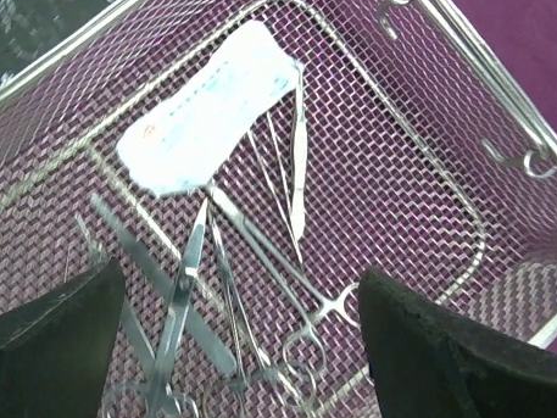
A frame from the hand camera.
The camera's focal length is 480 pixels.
distance from camera to the spot at (78, 99) ... 9.8 inches
the spot at (240, 367) distance to camera ... 10.5 inches
real distance the spot at (240, 367) to the spot at (78, 99) ... 6.8 inches
depth reading for the spot at (213, 115) ... 10.2 inches
real distance the spot at (263, 145) to the spot at (244, 258) ... 2.6 inches
camera-nearest of the spot at (363, 291) and the spot at (244, 258) ... the spot at (363, 291)
